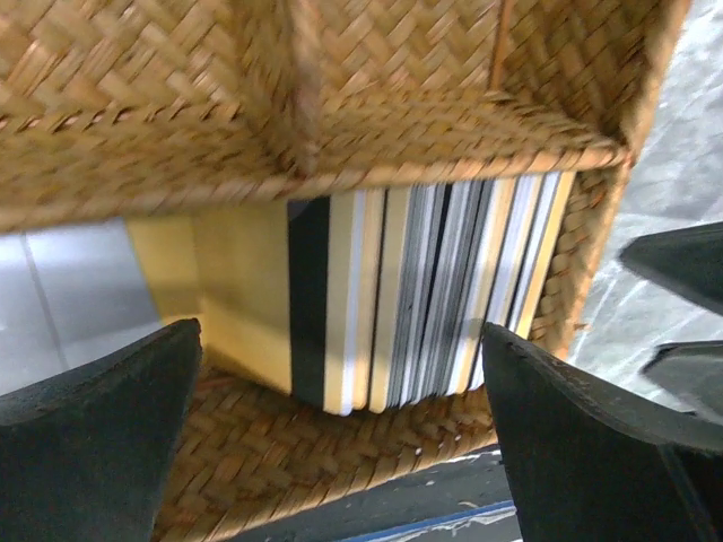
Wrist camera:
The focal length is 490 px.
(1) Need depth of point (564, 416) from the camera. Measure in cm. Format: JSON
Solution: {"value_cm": 8.9}
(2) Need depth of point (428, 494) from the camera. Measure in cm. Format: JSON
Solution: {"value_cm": 30.0}
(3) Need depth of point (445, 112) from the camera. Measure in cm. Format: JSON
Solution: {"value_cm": 13.6}
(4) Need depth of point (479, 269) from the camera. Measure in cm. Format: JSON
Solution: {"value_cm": 13.9}
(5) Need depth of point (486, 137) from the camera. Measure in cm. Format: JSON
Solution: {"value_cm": 11.9}
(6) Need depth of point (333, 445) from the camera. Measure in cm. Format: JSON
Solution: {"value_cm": 15.9}
